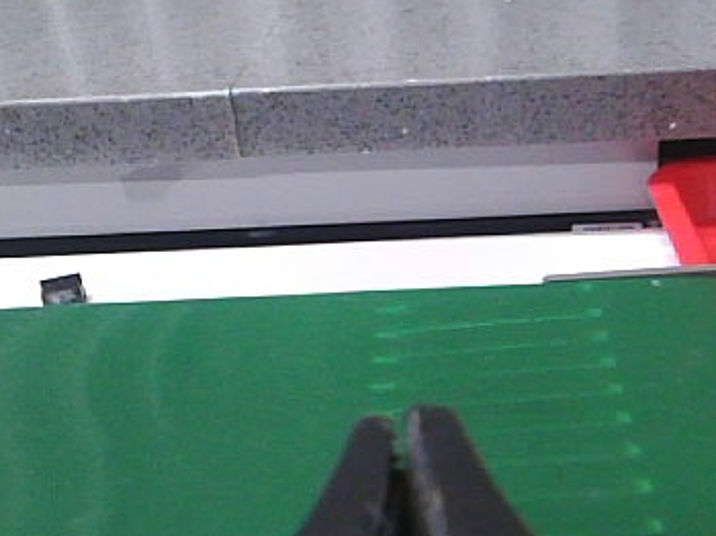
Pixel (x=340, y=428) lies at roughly 12.3 inches from the camera.
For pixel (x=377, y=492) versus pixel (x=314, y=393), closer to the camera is pixel (x=377, y=492).
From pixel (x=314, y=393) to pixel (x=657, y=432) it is 4.2 inches.
